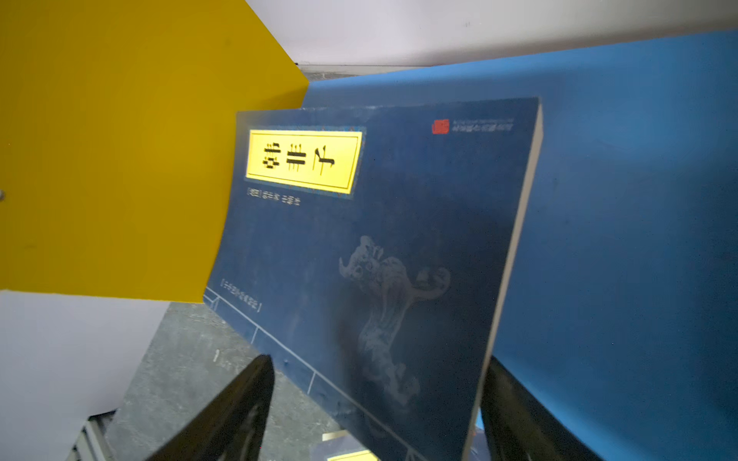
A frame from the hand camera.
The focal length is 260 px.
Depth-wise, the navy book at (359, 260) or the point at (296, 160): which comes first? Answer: the navy book at (359, 260)
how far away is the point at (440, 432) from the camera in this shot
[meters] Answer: ~0.083 meters
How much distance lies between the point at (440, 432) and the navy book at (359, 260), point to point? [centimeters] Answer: ~6.4 centimeters
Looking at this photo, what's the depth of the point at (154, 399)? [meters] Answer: ~0.419 meters
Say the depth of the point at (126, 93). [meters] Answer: ~0.137 meters
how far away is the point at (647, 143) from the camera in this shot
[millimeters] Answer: ~125 millimeters
